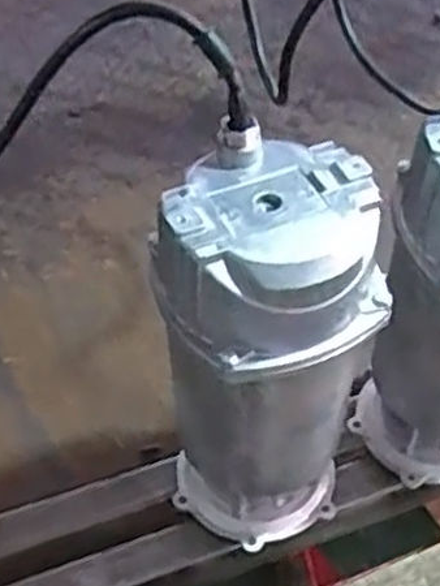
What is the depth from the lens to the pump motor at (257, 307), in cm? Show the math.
Edges: (225, 118), (260, 548)
True span parallel to the image plane ≈ 29.4 cm
Apparent span = sqrt((260 - 225)^2 + (548 - 118)^2) = 431 px
Focal length ≈ 870 px
Depth = focal length * true span / apparent span = 870 * 29.4 / 431 = 59.3 cm
